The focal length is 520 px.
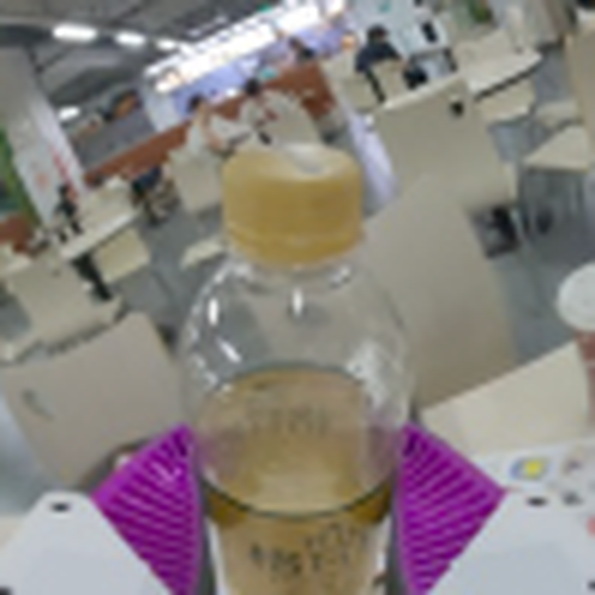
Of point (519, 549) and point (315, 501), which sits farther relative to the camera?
point (315, 501)

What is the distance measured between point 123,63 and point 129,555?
7987 millimetres

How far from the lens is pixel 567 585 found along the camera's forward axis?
2.71 inches

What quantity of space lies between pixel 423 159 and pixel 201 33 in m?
6.395

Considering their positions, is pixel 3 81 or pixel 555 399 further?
pixel 3 81

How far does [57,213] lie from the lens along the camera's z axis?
6.621 meters

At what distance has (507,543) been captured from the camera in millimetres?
83

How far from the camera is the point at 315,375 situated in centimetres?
9.2

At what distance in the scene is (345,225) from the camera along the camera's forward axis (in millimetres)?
89

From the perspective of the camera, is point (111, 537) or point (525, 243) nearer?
point (111, 537)

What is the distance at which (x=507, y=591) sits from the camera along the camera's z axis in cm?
7.1

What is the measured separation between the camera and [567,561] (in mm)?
74

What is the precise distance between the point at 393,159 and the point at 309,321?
62.87 inches

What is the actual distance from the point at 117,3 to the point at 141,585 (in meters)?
7.675

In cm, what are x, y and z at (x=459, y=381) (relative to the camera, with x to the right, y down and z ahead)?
(24.9, 13.6, 78.3)

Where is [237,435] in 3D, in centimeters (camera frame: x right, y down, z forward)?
(-1.1, 2.7, 9.7)

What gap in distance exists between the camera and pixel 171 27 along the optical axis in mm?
6837

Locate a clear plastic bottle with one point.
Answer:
(297,363)
